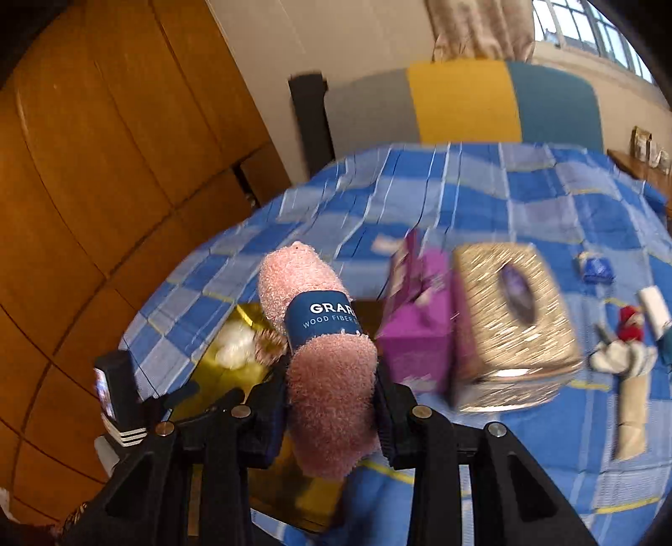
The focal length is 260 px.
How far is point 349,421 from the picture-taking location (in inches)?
3.28

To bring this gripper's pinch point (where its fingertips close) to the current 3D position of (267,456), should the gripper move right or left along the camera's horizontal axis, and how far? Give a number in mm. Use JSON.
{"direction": "left", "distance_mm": 19}

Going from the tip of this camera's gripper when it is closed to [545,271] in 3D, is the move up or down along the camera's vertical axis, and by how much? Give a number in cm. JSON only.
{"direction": "up", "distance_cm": 6.0}

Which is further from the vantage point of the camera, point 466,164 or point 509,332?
point 466,164

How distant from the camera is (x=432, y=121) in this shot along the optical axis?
0.71 m

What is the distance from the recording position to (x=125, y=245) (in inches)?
28.71

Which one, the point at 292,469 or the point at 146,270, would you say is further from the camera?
the point at 146,270

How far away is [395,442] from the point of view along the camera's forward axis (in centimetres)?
6.6

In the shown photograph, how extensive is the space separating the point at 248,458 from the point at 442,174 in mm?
691

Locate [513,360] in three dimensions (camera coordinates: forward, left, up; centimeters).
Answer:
(16.1, -14.4, -5.2)

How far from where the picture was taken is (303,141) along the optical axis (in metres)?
1.10

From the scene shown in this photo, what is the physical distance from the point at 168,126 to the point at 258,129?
1.886 feet

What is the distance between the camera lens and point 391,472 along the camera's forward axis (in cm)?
21.7

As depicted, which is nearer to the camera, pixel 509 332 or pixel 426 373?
pixel 509 332

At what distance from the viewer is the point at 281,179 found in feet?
4.70

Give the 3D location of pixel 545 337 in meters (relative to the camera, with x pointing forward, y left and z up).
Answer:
(0.159, -0.181, -0.037)

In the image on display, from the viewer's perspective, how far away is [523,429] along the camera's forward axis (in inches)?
7.53

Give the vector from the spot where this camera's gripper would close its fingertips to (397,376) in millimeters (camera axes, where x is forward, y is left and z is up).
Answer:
(119, -67, -48)

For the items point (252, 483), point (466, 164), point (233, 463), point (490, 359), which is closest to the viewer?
point (233, 463)

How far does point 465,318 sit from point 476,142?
0.82m

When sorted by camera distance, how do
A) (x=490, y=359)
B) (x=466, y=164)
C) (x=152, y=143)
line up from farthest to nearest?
(x=152, y=143) → (x=466, y=164) → (x=490, y=359)

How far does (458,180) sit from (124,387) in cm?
71.8

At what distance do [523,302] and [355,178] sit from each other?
67.4cm

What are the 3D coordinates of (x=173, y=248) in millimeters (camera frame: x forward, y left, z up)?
(920, 651, 189)

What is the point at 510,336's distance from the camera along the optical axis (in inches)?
6.85

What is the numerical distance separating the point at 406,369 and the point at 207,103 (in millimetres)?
1375

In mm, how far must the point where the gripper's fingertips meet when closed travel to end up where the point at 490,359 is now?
132
